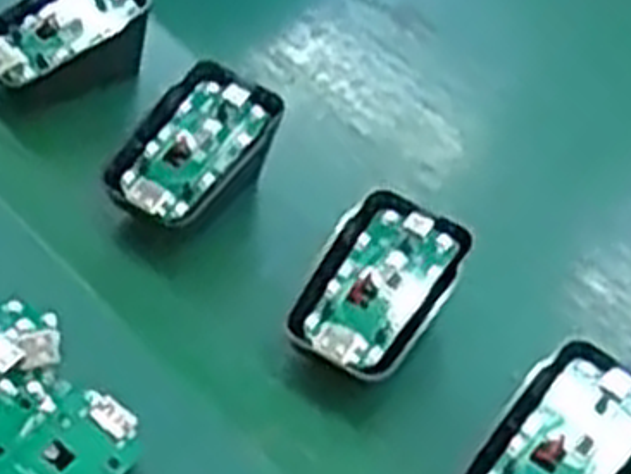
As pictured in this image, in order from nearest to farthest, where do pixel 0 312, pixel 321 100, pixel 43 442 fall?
pixel 43 442
pixel 0 312
pixel 321 100

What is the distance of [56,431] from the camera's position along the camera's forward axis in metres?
0.411

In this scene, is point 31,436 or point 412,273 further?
point 412,273

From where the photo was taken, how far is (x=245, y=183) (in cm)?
53.8

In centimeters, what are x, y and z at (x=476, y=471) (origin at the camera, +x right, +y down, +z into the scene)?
(5.1, 7.4, 42.5)

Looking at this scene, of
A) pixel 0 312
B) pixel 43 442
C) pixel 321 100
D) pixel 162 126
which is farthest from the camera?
pixel 321 100

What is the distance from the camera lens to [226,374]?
1.519ft

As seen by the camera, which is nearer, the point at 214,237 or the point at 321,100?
the point at 214,237

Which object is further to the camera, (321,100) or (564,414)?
(321,100)

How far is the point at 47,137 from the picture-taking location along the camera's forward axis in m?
0.558

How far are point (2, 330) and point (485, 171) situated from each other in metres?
0.221

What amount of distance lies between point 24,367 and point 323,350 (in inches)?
3.93

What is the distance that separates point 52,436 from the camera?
1.345 feet

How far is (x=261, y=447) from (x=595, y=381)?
0.361ft

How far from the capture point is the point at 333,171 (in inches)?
21.72

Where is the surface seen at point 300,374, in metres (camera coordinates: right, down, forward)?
(-0.005, 0.048, 0.472)

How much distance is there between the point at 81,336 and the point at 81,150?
0.123m

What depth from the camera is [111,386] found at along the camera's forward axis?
0.439 metres

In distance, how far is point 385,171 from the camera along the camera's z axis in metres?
0.555

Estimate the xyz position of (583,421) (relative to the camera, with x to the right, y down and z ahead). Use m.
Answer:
(0.085, 0.059, 0.435)

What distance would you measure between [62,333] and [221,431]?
6.4 centimetres

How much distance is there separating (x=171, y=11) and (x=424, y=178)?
34.2 cm

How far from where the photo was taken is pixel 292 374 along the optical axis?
1.545 feet
